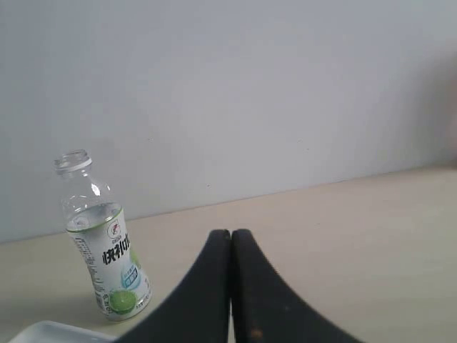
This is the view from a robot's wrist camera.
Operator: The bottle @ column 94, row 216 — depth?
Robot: Roughly 42.9 cm
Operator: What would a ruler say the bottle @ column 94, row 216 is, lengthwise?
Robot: Roughly 22.6 cm
